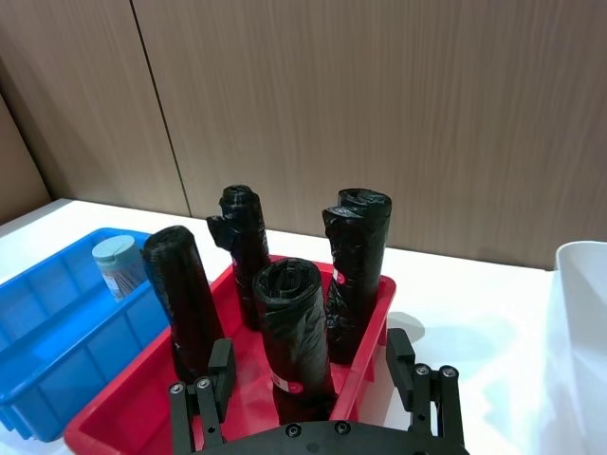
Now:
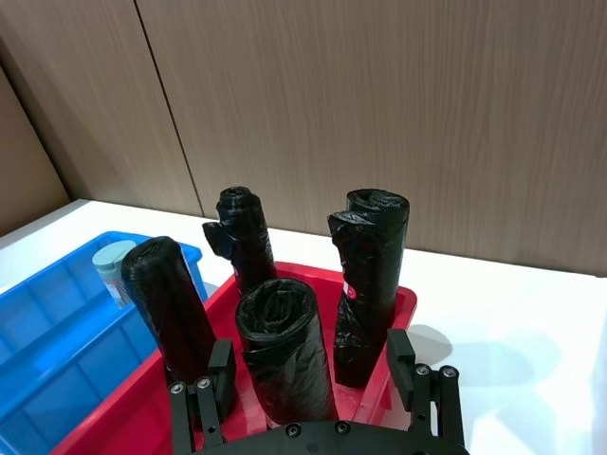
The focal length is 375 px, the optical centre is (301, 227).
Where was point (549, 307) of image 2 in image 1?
[507, 296]
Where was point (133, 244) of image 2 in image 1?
[131, 238]
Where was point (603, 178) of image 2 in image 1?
[550, 185]
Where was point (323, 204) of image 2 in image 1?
[308, 205]
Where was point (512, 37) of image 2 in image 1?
[476, 63]
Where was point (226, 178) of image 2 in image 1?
[215, 180]
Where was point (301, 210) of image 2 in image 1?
[286, 211]
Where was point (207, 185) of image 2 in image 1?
[196, 187]
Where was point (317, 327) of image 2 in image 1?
[321, 296]
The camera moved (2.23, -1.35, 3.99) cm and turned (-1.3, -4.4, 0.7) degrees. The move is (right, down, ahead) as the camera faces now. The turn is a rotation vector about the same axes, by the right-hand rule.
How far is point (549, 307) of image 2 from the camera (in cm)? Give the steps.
Same point in image 1: (507, 296)
Lens distortion: small
Without the rotation = (507, 296) rotated by (1.3, 4.4, -0.7) degrees = (546, 287)
Parallax in y = 287 − 307 = -20 px
Pixels from centre = 287 − 227 = 60 px
Depth = (focal length × move down − pixels from centre × move ahead) ÷ parallax = (375 × (-1.35) − 60 × 3.99) ÷ (-20) = (-506.25 − 239.4) ÷ (-20) = -745.65 ÷ (-20) = 37.3 cm
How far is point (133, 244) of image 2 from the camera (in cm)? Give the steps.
Same point in image 1: (131, 238)
Lens distortion: small
Without the rotation = (131, 238) rotated by (1.3, 4.4, -0.7) degrees = (165, 231)
Parallax in x = 165 − 133 = 32 px
Pixels from centre = 165 − 301 = -136 px
Depth = (focal length × move right − pixels from centre × move ahead) ÷ parallax = (375 × 2.23 − (-136) × 3.99) ÷ 32 = (836.25 − (-542.64)) ÷ 32 = 1378.89 ÷ 32 = 43.1 cm
